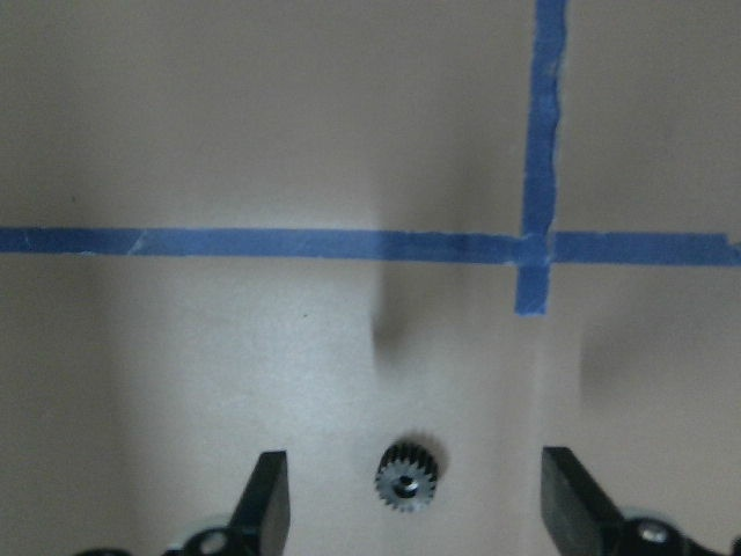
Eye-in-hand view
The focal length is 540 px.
from the fingertips, is the toothed gear under 7 cm away
Reply YES or NO.
=> YES.
